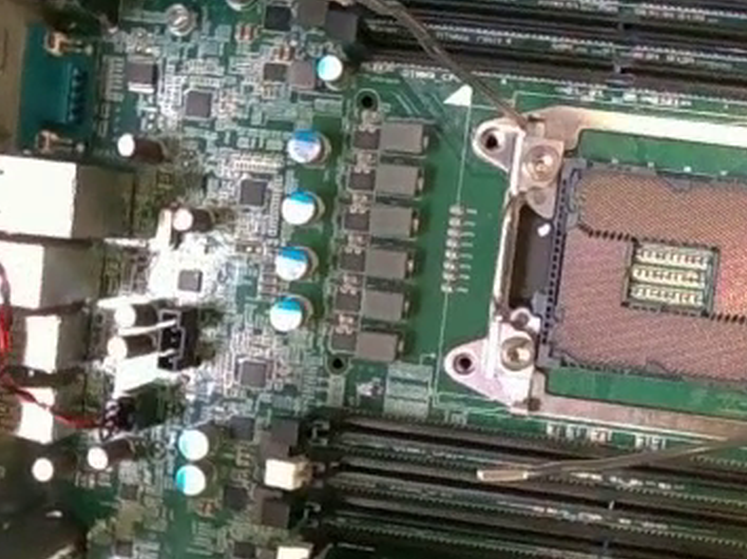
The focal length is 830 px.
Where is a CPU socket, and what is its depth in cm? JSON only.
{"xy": [674, 298], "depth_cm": 20.2}
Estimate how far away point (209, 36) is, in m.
0.209
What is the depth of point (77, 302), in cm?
21.2
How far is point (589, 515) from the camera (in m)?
0.208
